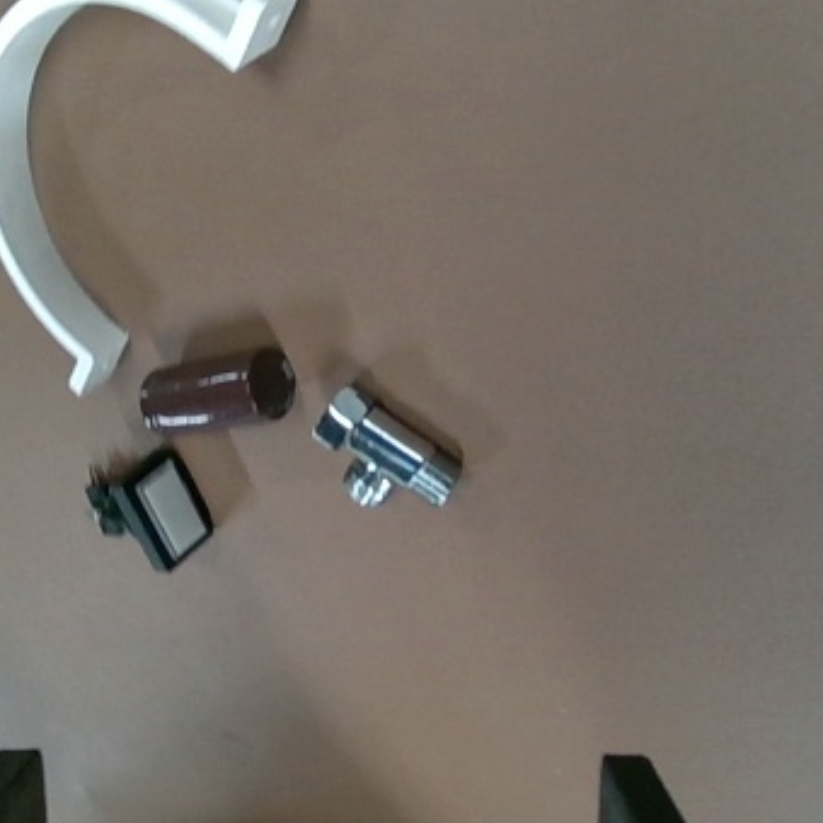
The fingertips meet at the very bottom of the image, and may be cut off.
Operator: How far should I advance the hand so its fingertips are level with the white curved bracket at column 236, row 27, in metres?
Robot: 0.140 metres.
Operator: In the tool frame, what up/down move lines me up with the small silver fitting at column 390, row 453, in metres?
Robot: 0.044 metres up.
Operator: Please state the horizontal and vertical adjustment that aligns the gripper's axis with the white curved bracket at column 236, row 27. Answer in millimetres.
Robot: 34 millimetres left, then 181 millimetres up.
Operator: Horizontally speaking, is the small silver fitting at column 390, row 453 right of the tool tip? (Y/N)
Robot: Y.
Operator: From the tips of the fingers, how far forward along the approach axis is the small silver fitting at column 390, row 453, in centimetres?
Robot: 20.2 centimetres.
